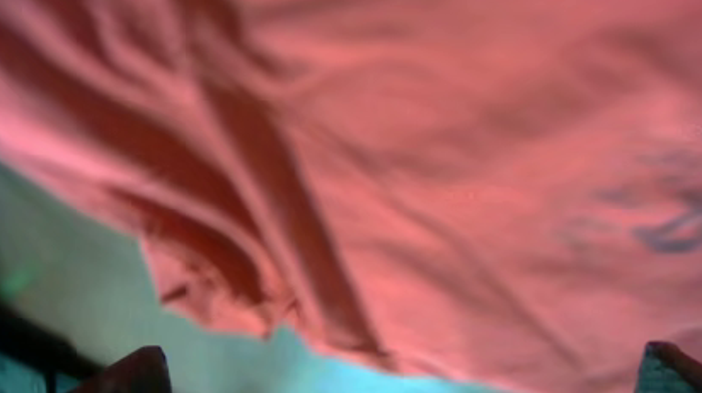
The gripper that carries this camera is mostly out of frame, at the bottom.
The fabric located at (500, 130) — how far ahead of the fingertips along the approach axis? 7.6 in.
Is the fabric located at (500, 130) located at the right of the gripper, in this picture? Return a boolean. True
